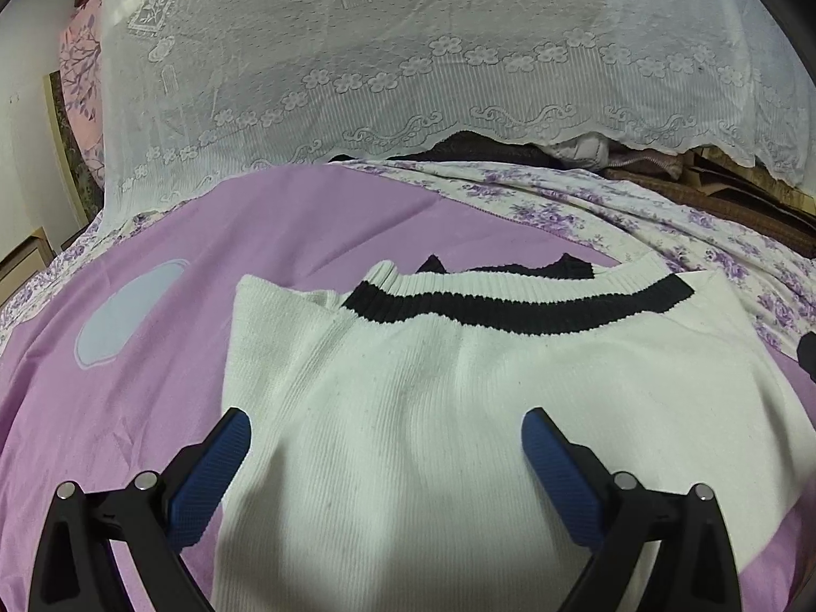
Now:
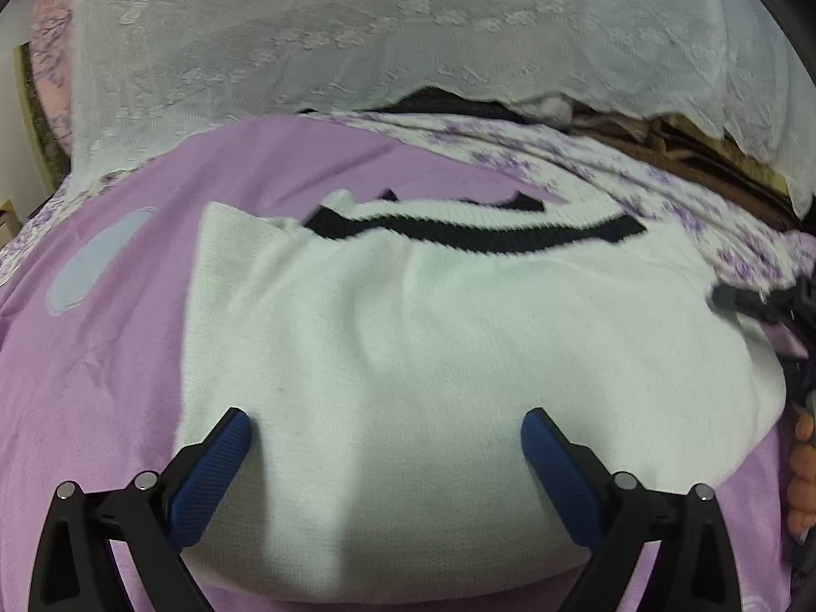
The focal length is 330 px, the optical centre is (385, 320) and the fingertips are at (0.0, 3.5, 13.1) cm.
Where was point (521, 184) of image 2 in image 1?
[567, 243]
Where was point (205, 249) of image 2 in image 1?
[242, 330]
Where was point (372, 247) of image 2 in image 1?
[421, 334]
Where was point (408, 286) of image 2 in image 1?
[460, 380]
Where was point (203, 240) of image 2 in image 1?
[239, 318]
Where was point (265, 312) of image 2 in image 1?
[308, 414]
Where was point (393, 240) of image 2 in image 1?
[442, 325]
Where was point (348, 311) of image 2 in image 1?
[398, 418]
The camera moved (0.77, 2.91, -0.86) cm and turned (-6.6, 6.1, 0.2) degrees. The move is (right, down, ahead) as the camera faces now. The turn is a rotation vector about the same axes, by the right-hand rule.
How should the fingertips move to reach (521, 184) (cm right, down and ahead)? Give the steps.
In image 1: (567, 243)
Lens distortion: too large to triangulate
Depth ≈ 28.6 cm
Right of the camera ≈ 13.4 cm
Down from the camera ≈ -13.4 cm
From the fingertips = (right, down, depth) - fingertips = (13.4, -13.4, 28.6) - (0.0, 3.5, 13.1) = (13.4, -16.9, 15.5) cm
If I closed now, would that point be between the fingertips? no
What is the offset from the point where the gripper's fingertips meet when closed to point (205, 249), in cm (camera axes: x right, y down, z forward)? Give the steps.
In image 1: (242, 330)
Lens distortion: too large to triangulate
Depth ≈ 17.5 cm
Right of the camera ≈ -10.8 cm
Down from the camera ≈ -4.3 cm
From the fingertips = (right, down, depth) - fingertips = (-10.8, -4.3, 17.5) - (0.0, 3.5, 13.1) = (-10.8, -7.8, 4.4) cm
If I closed now, would that point be between the fingertips? no
